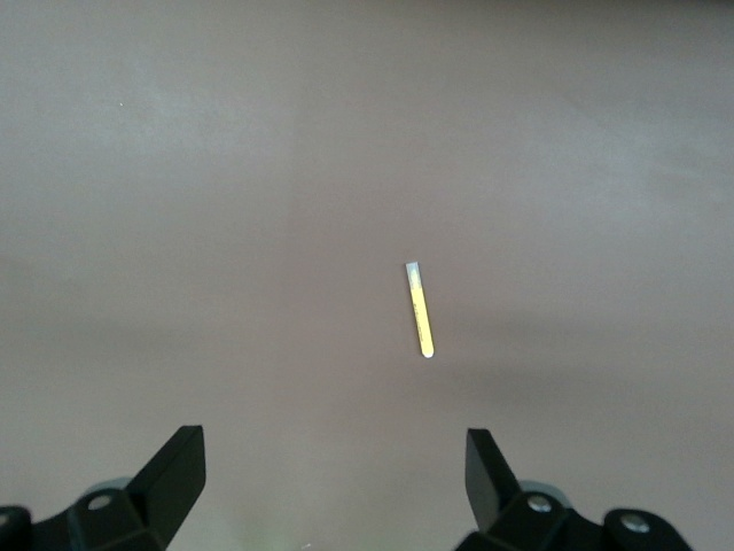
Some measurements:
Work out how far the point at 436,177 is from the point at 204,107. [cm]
The Euclidean distance from the point at 436,177 to the point at 204,107 measures 30.4 cm.
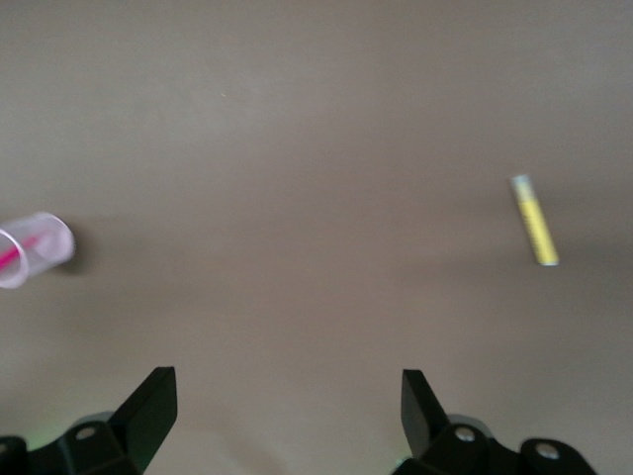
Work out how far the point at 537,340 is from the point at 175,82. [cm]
The Euclidean distance from the point at 537,340 to the point at 175,82 measures 64.3 cm.
